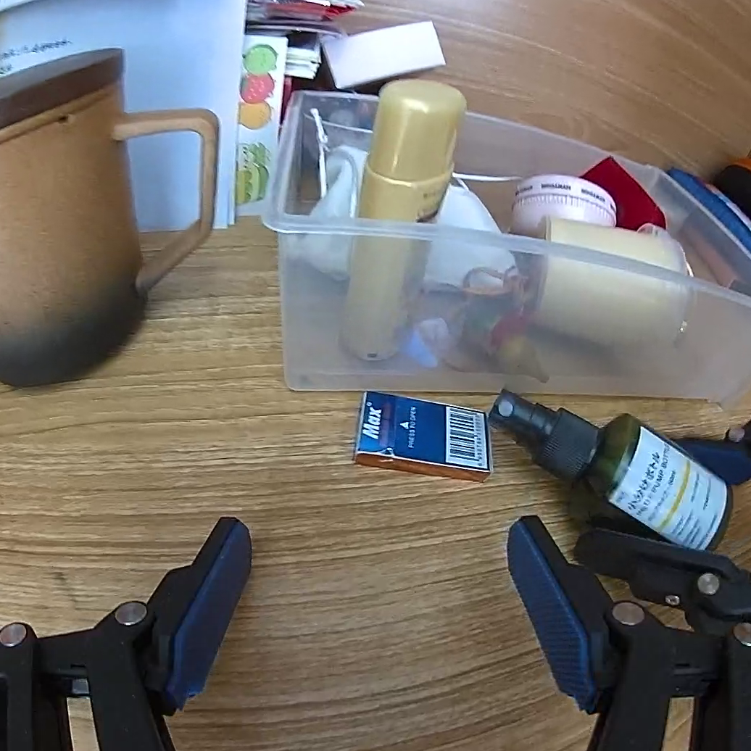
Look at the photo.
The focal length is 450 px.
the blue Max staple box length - 2 inches
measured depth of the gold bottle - 5 inches
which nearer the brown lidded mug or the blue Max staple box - the brown lidded mug
